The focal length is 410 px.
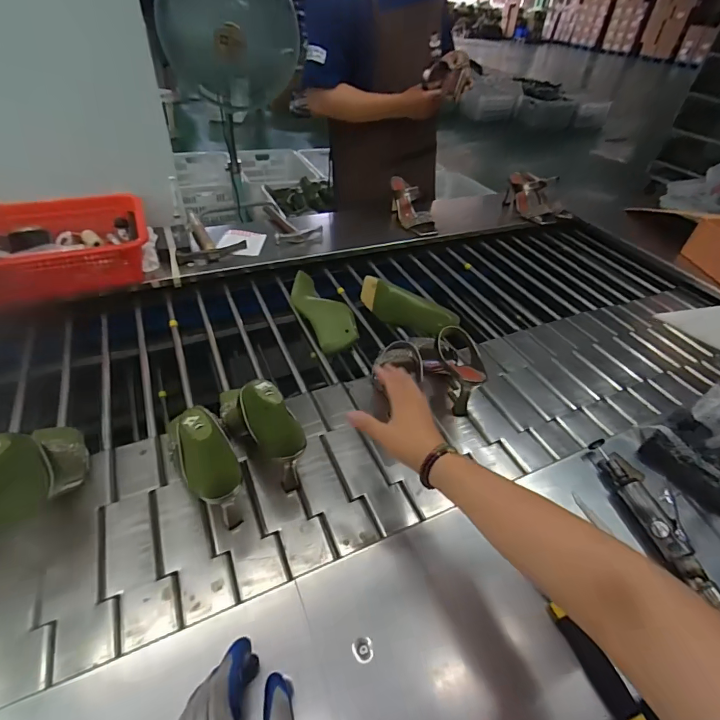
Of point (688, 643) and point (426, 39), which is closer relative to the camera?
point (688, 643)

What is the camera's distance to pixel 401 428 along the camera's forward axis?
0.48 m

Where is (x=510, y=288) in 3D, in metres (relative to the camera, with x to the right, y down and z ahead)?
(0.419, -0.199, 1.135)

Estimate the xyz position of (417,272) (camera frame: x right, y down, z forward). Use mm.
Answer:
(161, -244, 1132)

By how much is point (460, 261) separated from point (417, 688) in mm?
1016

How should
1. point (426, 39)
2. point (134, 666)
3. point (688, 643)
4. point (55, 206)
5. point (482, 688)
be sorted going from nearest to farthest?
point (688, 643)
point (134, 666)
point (482, 688)
point (55, 206)
point (426, 39)

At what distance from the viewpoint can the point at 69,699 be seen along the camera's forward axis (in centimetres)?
37.2

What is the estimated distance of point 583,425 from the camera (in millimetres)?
734

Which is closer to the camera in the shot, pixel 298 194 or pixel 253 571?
pixel 253 571

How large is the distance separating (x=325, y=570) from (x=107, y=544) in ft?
0.94

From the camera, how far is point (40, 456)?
49.8 centimetres

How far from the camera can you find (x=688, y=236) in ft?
4.10

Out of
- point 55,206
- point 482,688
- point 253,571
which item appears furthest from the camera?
point 55,206

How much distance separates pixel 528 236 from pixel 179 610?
57.57 inches

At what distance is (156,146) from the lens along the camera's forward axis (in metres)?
1.04

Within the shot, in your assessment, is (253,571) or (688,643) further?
(253,571)

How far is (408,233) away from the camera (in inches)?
49.22

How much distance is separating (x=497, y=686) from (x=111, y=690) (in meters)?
0.40

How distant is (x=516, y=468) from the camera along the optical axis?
0.65m

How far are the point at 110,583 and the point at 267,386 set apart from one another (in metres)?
0.30

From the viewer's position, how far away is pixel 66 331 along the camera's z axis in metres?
0.85

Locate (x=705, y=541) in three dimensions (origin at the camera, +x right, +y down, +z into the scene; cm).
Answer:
(47.6, 24.9, 56.2)

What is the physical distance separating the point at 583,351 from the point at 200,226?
3.275ft
